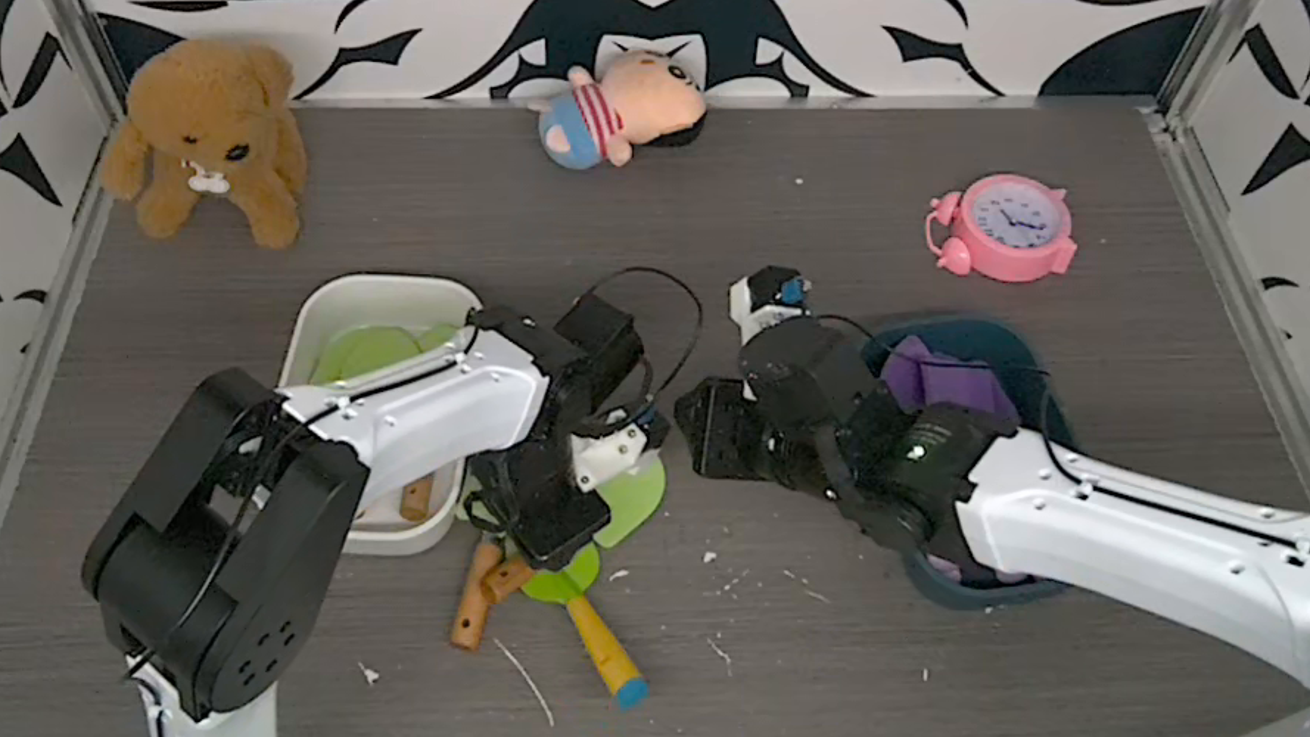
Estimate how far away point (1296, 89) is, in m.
1.08
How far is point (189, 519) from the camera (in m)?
0.49
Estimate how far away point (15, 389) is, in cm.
106.7
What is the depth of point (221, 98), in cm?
97.9
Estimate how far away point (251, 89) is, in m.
1.01
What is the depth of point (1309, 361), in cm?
108.4
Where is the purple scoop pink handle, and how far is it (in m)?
(914, 378), 0.957 m
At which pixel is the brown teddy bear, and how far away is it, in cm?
(209, 117), 97.1 cm
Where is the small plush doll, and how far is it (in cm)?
(646, 98), 113.4 cm
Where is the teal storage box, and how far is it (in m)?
(1036, 398), 0.958 m
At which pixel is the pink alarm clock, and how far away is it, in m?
(1004, 224), 1.097 m
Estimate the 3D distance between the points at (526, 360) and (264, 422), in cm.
17.8
